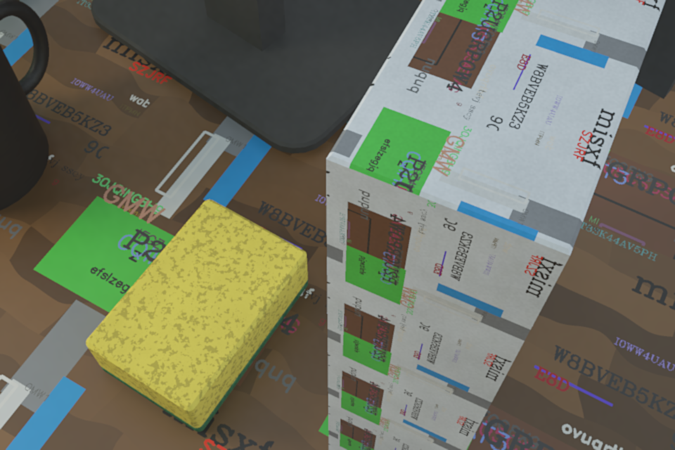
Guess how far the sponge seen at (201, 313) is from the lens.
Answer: I'd estimate 41.6 cm.
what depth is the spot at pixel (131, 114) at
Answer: Close to 53.6 cm.
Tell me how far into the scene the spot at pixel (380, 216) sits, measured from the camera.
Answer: Estimated at 17.2 cm.
